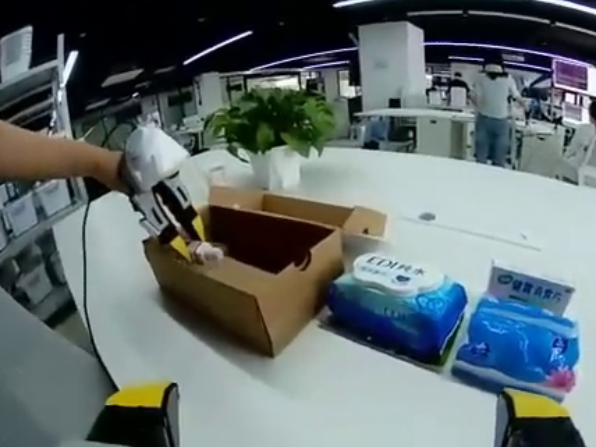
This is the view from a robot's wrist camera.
How far does the wipes pack at (403, 307) extend at its longest in inches? Digits only. Answer: 5.8
Hey, how wide's the wipes pack at (403, 307) in inches? Digits only. Answer: 3.9
Given the box at (263, 293) and the potted plant at (273, 126), return the one closer to the camera. Answer: box
Looking at this photo, what's the depth of the wipes pack at (403, 307) in inches? Digits only. Answer: 11.4
